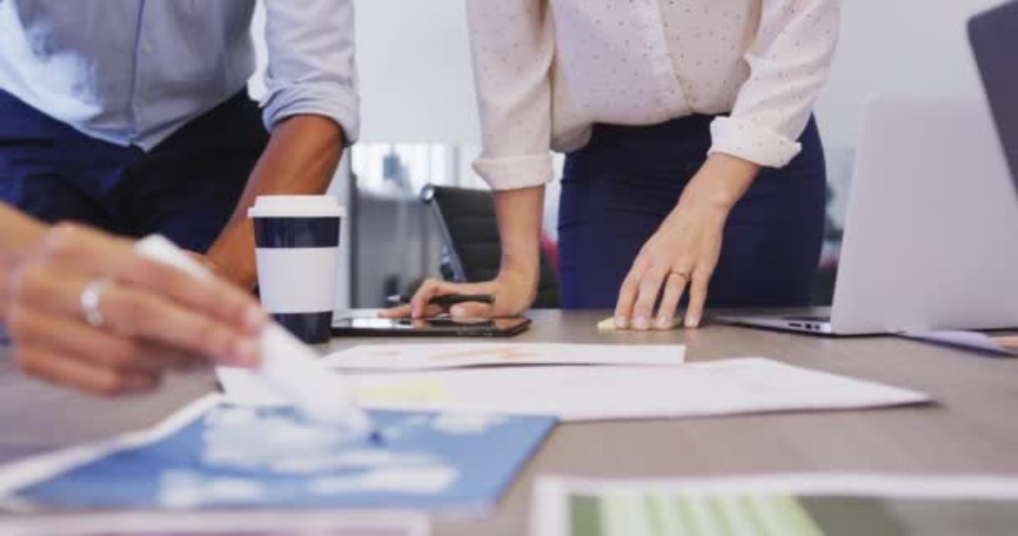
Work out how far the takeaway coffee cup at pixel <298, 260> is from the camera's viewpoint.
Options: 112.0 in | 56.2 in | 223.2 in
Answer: 56.2 in
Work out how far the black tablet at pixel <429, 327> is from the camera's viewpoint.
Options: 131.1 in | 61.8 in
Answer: 61.8 in
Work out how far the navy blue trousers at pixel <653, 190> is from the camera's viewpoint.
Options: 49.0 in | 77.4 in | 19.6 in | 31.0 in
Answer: 77.4 in
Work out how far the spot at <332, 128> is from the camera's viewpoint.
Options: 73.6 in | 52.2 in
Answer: 73.6 in
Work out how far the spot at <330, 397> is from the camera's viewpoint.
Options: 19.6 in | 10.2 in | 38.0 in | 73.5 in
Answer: 38.0 in
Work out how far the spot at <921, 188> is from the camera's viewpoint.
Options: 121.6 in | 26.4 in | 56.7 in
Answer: 56.7 in
